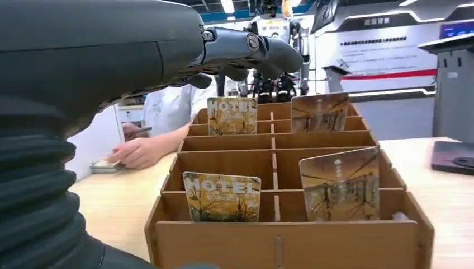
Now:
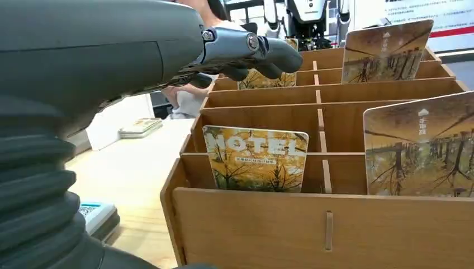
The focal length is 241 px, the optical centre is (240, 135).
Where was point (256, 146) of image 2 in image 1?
[223, 187]
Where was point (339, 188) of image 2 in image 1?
[287, 217]
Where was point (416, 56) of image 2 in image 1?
[342, 115]
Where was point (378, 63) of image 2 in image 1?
[316, 119]
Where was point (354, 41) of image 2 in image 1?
[297, 103]
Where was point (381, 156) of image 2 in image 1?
[314, 192]
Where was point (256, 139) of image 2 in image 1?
[223, 182]
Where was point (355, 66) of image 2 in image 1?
[300, 121]
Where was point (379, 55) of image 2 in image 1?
[316, 114]
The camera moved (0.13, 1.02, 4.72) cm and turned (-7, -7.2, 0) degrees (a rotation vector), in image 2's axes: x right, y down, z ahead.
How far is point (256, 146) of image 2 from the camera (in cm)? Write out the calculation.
In image 1: (223, 187)
Lens distortion: small
Without the rotation = (223, 187) rotated by (7, 7.2, 0) degrees = (253, 157)
Shift in y = 157 - 146 = 11 px
Pixels from centre = 157 - 135 = 22 px
Depth = (focal length * move down - pixels from centre * move ahead) / shift = (241 * 1.02 - 22 * 4.72) / 11 = (245.82 - 103.84) / 11 = 141.98 / 11 = 12.9 cm
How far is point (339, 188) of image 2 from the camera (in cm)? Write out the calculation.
In image 1: (287, 217)
Lens distortion: small
Without the rotation = (287, 217) rotated by (7, 7.2, 0) degrees = (317, 187)
Shift in x = 317 - 339 = -22 px
Pixels from centre = 317 - 240 = 77 px
Depth = (focal length * move right - pixels from centre * move ahead) / shift = (241 * 0.13 - 77 * 4.72) / (-22) = (31.33 - 363.44) / (-22) = -332.11 / (-22) = 15.1 cm
